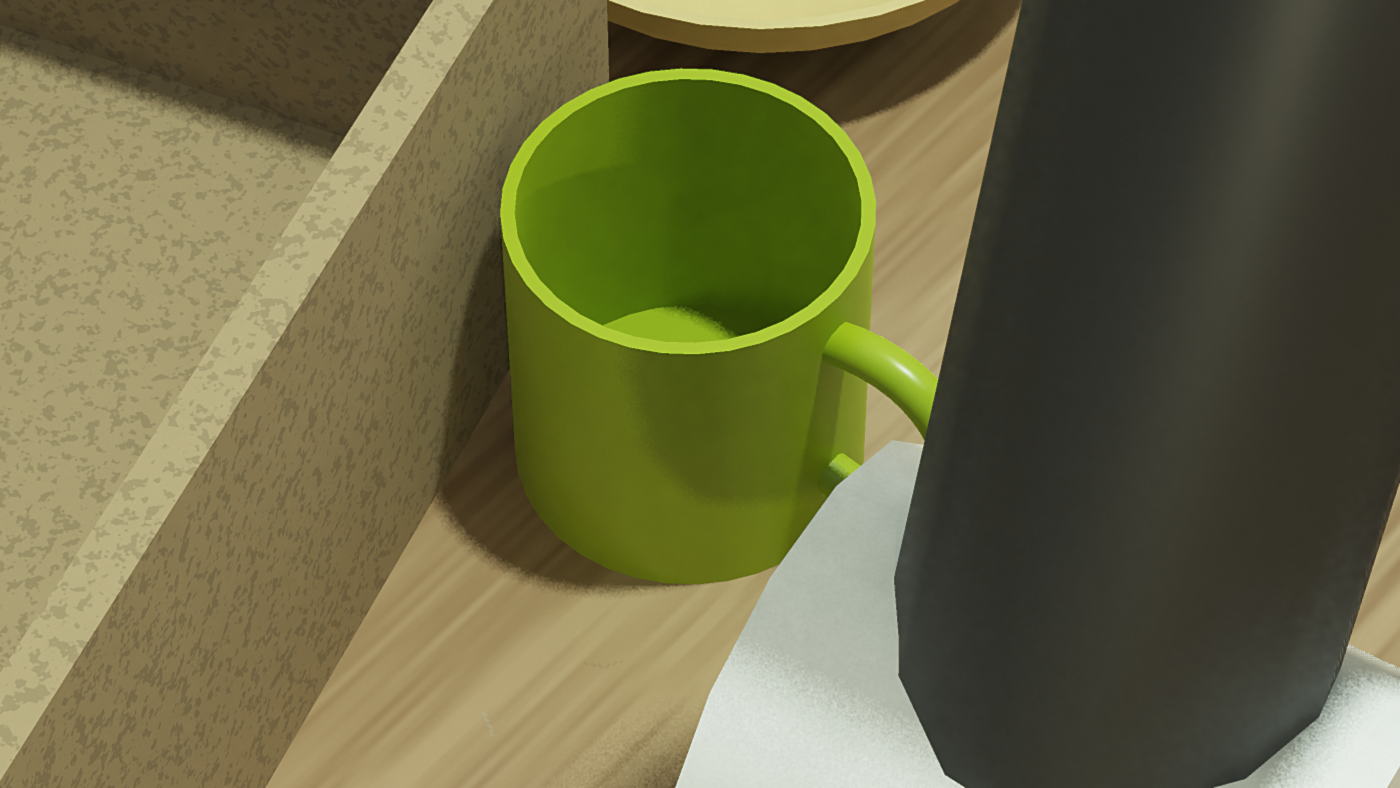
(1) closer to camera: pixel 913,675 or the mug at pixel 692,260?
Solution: pixel 913,675
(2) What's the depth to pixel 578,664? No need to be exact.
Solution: ~35 inches
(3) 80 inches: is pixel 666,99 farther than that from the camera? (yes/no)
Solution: no
